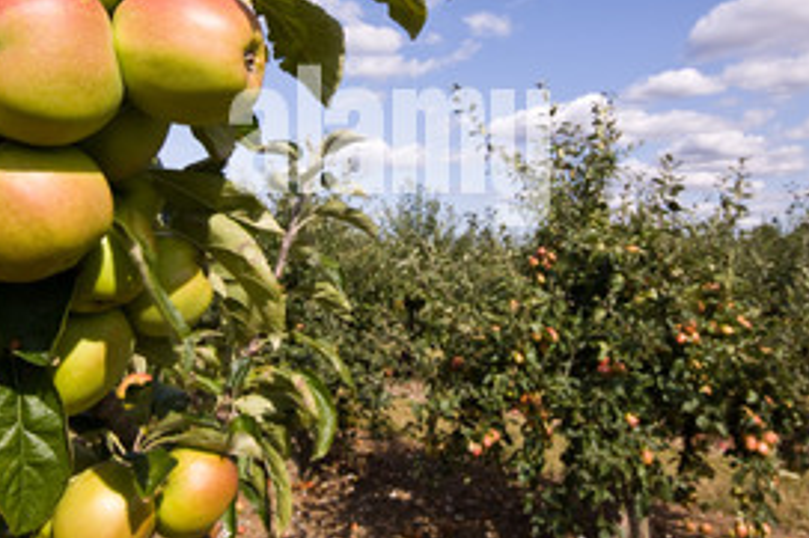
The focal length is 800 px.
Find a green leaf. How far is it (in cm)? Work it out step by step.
Position in the image: (22, 444)
Opposite edges: (13, 358), (31, 530)
Size in the image = √((31 − 13)² + (530 − 358)²) = 173 px
Real size ≈ 6.5 cm
Depth = focal length × real size ÷ size in the image = 800 × 6.5 ÷ 173 = 30.1 cm
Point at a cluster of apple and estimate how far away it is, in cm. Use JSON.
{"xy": [13, 138], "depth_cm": 28.4}
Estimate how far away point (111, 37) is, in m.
0.293
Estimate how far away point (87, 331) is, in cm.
32.8
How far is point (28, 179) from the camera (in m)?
0.276
